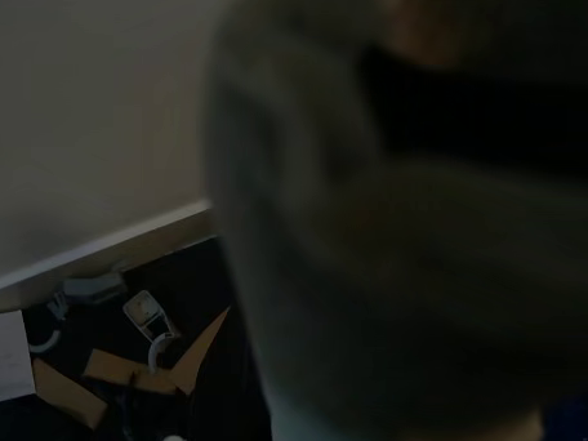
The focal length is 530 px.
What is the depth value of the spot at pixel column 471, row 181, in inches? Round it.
about 3 inches

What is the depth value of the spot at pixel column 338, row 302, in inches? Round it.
about 3 inches

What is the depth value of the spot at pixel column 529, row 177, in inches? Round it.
about 3 inches

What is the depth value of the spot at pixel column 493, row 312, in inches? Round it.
about 3 inches

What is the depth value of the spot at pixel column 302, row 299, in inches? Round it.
about 3 inches

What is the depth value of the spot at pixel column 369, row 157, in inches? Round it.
about 3 inches

